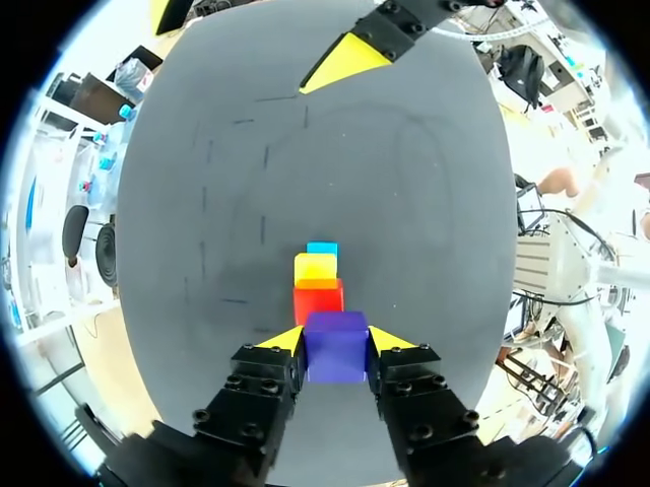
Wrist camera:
Q: Work out how far the red cubes at (317, 300) is from the purple cube at (335, 346).
A: Looks like 1.4 inches.
Q: I'm trying to figure out if the purple cube at (335, 346) or the red cubes at (317, 300) is closer to the camera. Which?
A: The purple cube sits closer.
Q: What depth would a depth sensor at the camera report for pixel (159, 323)?
A: Roughly 9.2 inches.
Q: What's the distance between pixel (159, 323) and pixel (174, 115)?
A: Estimated: 13.0 inches.
Q: Pixel (316, 235) and pixel (350, 64): distance?
A: It's about 7.5 inches.
Q: Please report the distance between the lens and pixel (413, 320).
A: Maybe 9.9 inches.
Q: From the camera's viewpoint, is pixel (316, 235) closer in than pixel (350, 64)?
A: Nope.
Q: I'm checking: pixel (458, 90) further than 22 inches from the camera?
A: Nope.
